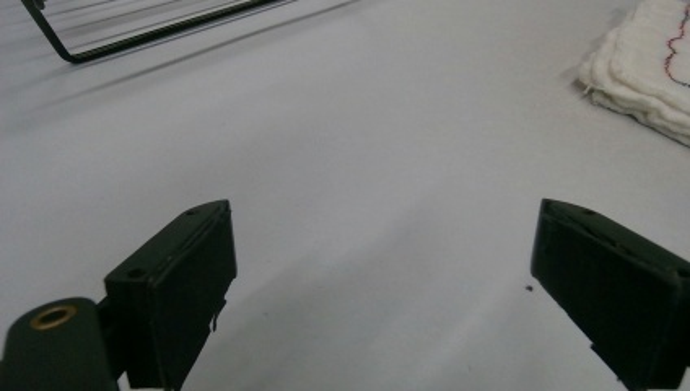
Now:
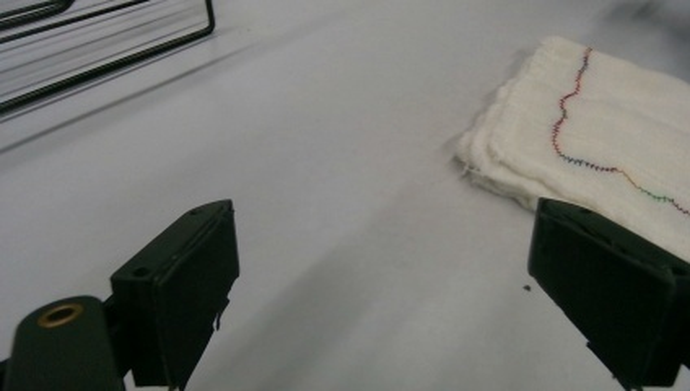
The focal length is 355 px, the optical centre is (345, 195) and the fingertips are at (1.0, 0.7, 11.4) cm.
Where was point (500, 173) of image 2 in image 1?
[622, 90]
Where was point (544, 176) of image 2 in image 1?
[662, 93]
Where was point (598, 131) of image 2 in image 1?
out of view
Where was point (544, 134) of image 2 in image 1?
[657, 64]
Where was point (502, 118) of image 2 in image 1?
[618, 50]
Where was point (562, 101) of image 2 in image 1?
[669, 42]
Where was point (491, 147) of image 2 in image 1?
[611, 70]
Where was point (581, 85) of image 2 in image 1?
[685, 31]
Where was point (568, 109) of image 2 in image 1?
[677, 48]
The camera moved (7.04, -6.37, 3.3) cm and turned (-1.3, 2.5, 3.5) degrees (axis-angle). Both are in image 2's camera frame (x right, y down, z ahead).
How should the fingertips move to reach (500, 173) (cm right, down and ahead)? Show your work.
Match in image 1: (622, 90)
Lens distortion: small
With the camera's turn undone = (622, 90) rotated by (1.3, -2.5, -3.5) degrees = (593, 69)
Disparity in y = 69 - 173 = -104 px
Pixels from centre = 69 - 195 = -126 px
Depth = (focal length × move down - pixels from centre × move ahead) / disparity = (355 × (-6.37) - (-126) × 3.3) / (-104) = (-2261.35 - (-415.8)) / (-104) = -1845.55 / (-104) = 17.7 cm
Right of the camera = (x - centre x) × depth / focal length = (500 - 345) × 17.7 / 355 = 7.7 cm
Down from the camera = (y - centre y) × depth / focal length = (173 - 195) × 17.7 / 355 = -1.1 cm
From the fingertips = (right, down, depth) - fingertips = (7.7, -1.1, 17.7) - (1.0, 0.7, 11.4) = (6.7, -1.8, 6.3) cm
Would the fingertips close on that exact spot? no
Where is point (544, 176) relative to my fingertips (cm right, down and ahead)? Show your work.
Match in image 1: (662, 93)
Lens distortion: small
With the camera's turn undone = (662, 93) rotated by (1.3, -2.5, -3.5) degrees = (631, 70)
Disparity in y = 70 - 176 = -106 px
Pixels from centre = 70 - 195 = -125 px
Depth = (focal length × move down - pixels from centre × move ahead) / disparity = (355 × (-6.37) - (-125) × 3.3) / (-106) = (-2261.35 - (-412.5)) / (-106) = -1848.85 / (-106) = 17.4 cm
Right of the camera = (x - centre x) × depth / focal length = (544 - 345) × 17.4 / 355 = 9.8 cm
Down from the camera = (y - centre y) × depth / focal length = (176 - 195) × 17.4 / 355 = -0.9 cm
From the fingertips = (right, down, depth) - fingertips = (9.8, -0.9, 17.4) - (1.0, 0.7, 11.4) = (8.8, -1.6, 6.0) cm
Would the fingertips close on that exact spot? no
